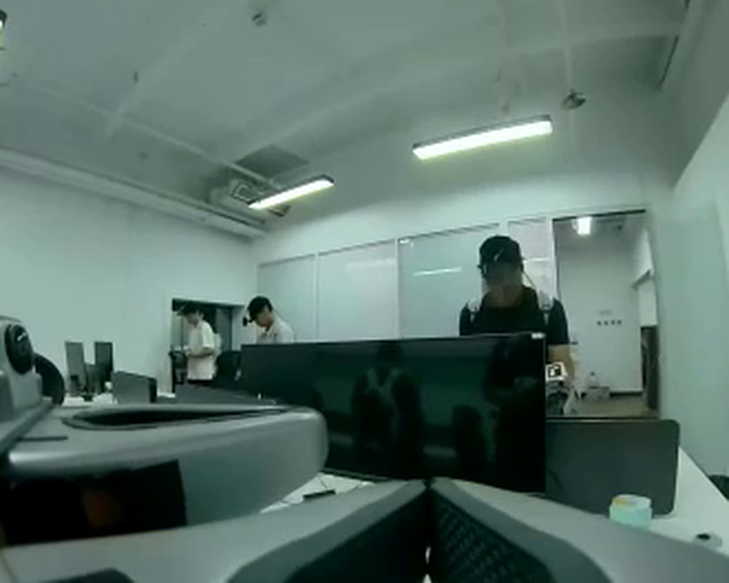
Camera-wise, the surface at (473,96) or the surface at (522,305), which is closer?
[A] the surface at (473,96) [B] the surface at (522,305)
[B]
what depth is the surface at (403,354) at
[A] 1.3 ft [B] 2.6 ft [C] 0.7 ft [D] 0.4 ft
[B]
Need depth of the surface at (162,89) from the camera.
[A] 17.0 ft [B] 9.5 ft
[B]
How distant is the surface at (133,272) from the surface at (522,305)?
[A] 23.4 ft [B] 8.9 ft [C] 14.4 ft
[C]
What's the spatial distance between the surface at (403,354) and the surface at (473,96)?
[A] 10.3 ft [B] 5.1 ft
[A]
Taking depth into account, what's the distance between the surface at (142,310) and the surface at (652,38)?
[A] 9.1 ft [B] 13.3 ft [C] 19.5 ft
[C]
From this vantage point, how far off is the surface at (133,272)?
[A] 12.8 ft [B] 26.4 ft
[A]
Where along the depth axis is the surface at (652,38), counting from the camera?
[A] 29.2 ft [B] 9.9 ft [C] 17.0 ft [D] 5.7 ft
[D]
